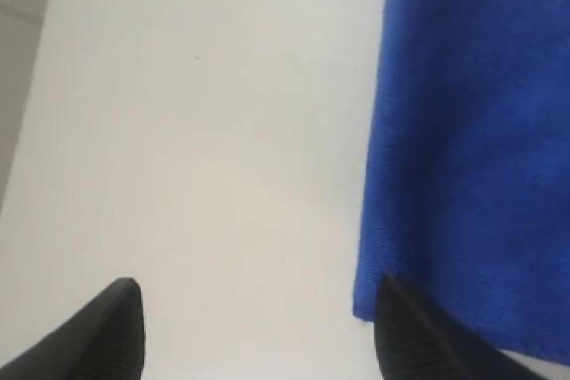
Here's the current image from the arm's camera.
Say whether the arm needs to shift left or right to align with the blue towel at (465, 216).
right
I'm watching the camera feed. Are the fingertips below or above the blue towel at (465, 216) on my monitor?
below
